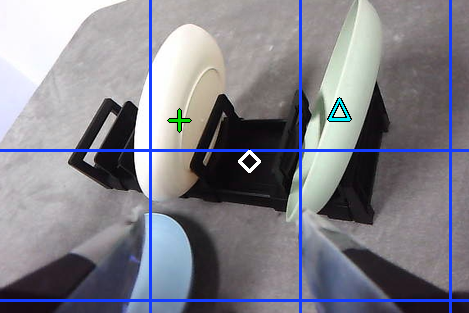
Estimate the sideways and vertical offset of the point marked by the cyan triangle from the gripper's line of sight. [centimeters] 8 centimeters to the right; 1 centimeter up
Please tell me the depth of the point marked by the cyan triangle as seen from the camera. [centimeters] approximately 24 centimeters
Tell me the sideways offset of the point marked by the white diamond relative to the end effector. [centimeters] 3 centimeters to the right
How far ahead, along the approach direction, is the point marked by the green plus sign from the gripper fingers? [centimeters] approximately 22 centimeters
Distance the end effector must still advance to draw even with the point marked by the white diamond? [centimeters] approximately 31 centimeters
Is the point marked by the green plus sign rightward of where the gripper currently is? no
